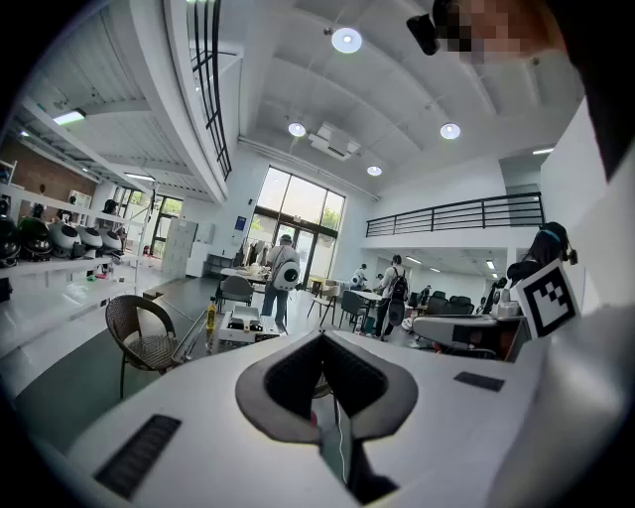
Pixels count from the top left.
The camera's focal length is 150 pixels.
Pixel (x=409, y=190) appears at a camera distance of 4.81 m.
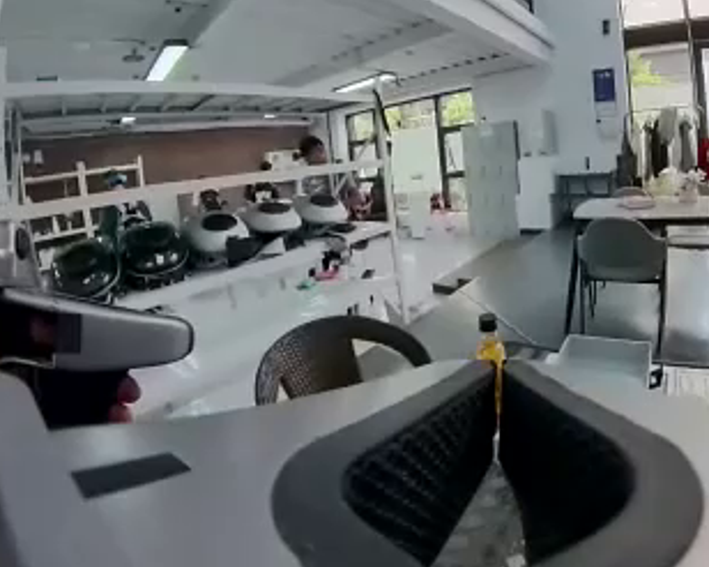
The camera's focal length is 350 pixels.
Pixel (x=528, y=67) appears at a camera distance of 3.85 m.
